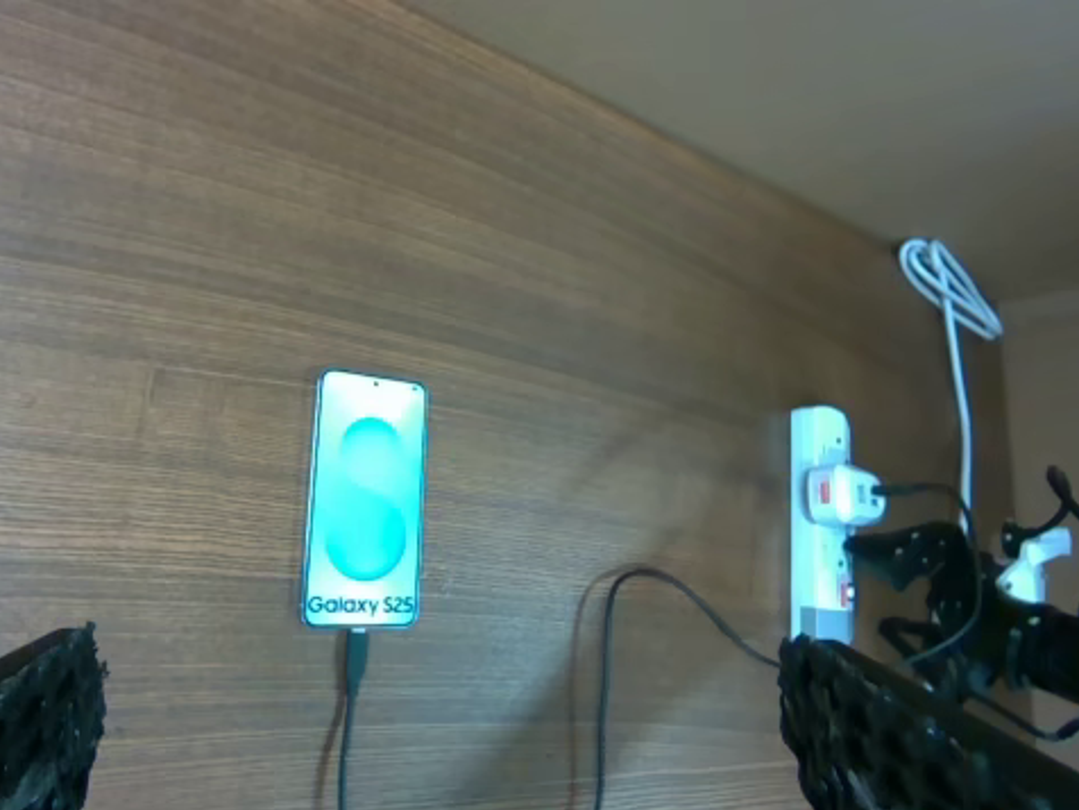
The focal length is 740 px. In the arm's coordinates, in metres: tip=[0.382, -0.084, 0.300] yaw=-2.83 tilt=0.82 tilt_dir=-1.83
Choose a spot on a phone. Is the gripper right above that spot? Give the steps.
Phone: at (368, 461)
Where the gripper would land: (132, 584)
Error right in the image ≈ 0.122 m
Error up in the image ≈ 0.070 m
Image right, in the arm's axes = (cos(yaw), sin(yaw)) = (cos(-2.83), sin(-2.83)) = (-0.952, -0.307)
Image up, in the arm's axes = (-sin(yaw), cos(yaw)) = (0.307, -0.952)
Move = error right · image right + error up · image up = 0.122 · (-0.952, -0.307) + 0.070 · (0.307, -0.952) = (-0.095, -0.104) m
Goal = tip + move = (0.382, -0.084) + (-0.095, -0.104) = (0.287, -0.188) m
Distance to move = √((-0.095)² + (-0.104)²) = 0.141 m
Lined up (within 0.02 m)? 0.141 ≥ 0.02, so no
